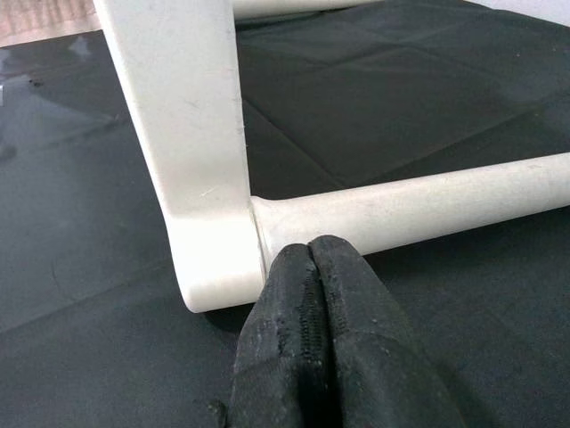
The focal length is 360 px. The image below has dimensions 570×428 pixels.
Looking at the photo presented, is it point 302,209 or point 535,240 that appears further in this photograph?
point 535,240

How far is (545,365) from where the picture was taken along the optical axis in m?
0.202

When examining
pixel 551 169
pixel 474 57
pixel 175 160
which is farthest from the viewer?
pixel 474 57

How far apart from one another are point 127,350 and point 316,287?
0.593ft

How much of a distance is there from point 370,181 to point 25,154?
1.120 feet

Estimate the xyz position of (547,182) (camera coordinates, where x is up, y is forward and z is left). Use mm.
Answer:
(21, 228, -162)

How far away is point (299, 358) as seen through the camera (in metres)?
0.059

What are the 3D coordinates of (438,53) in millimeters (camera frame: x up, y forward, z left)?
(228, 511, -211)

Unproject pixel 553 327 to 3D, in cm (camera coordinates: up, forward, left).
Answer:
(-6.7, 21.6, -15.8)

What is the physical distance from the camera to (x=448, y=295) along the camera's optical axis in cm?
23.4

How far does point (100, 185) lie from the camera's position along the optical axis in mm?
323

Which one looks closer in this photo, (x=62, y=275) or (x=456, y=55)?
(x=62, y=275)

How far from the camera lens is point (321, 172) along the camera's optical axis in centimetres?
32.2

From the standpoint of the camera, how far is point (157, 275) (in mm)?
247

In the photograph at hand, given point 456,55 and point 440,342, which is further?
point 456,55

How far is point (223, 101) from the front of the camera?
0.153 meters

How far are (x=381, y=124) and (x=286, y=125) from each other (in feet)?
0.325

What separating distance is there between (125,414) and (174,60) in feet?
0.570

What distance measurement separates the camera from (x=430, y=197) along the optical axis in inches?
8.09

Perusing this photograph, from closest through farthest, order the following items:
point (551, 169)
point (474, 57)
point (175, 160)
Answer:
1. point (175, 160)
2. point (551, 169)
3. point (474, 57)

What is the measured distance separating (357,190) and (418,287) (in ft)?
0.276

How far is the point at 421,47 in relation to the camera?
526 mm

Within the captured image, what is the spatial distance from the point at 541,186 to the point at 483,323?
0.305 feet
